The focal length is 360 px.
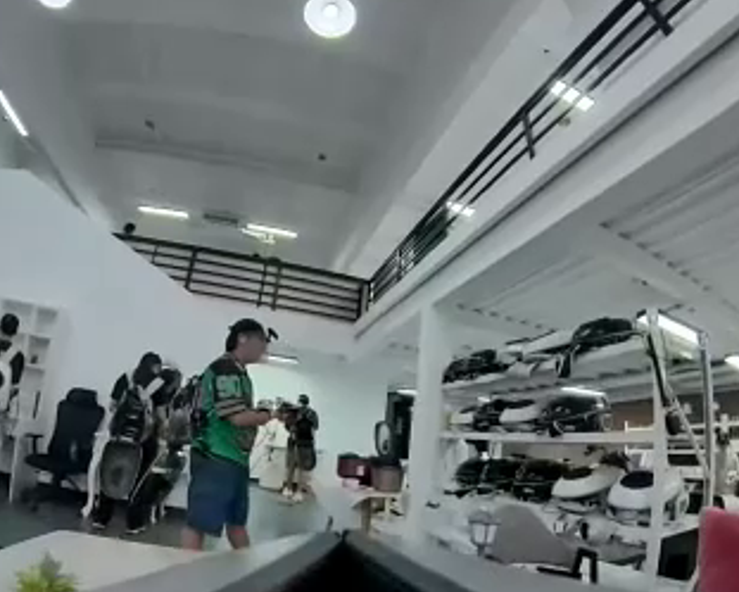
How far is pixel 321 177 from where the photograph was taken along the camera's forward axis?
22.799 feet

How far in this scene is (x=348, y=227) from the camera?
8.021 meters

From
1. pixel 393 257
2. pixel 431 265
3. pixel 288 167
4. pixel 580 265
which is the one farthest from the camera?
pixel 288 167

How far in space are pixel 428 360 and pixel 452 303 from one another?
0.667 meters

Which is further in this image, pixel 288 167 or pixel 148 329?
pixel 288 167

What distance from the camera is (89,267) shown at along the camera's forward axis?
3.207m

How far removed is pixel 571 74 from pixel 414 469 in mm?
3525

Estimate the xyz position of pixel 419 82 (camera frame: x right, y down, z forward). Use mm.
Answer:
(765, -3176, 5082)

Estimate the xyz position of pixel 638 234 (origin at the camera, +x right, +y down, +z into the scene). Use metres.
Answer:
(2.042, -0.530, 2.468)

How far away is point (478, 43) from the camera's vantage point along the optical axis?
12.547 ft

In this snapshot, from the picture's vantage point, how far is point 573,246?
2.337 metres

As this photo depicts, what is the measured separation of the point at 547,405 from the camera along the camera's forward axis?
6.635 ft

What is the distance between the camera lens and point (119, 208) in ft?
23.806

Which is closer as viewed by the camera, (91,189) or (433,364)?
(433,364)

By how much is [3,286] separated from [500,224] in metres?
4.758

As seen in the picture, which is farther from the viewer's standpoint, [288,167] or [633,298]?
[288,167]

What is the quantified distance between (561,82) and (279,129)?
4.721 m

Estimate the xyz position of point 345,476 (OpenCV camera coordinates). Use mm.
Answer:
(-148, 1225, 2229)

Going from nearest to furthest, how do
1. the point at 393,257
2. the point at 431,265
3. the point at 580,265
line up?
the point at 580,265, the point at 431,265, the point at 393,257

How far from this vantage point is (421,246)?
4.644 metres

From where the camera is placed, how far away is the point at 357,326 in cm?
572.4

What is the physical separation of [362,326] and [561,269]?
122.52 inches

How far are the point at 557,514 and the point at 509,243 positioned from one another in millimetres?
1763
